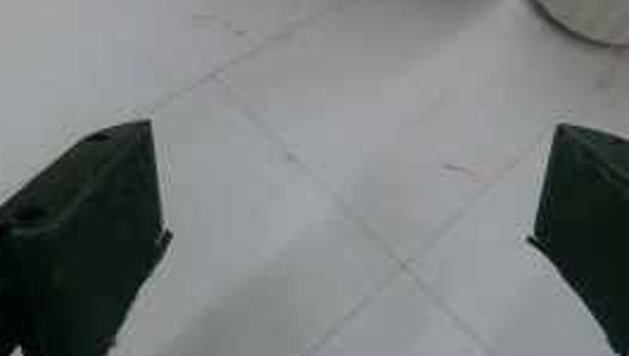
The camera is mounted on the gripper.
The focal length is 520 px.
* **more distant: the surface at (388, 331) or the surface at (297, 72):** the surface at (297, 72)
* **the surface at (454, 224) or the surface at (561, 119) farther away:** the surface at (561, 119)
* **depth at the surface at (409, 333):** 142 mm
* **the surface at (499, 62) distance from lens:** 201 mm
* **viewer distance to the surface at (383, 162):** 171 mm
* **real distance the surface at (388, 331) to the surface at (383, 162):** 56 mm
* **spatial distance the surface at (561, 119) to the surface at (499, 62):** 32 mm
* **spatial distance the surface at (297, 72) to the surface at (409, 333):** 98 mm
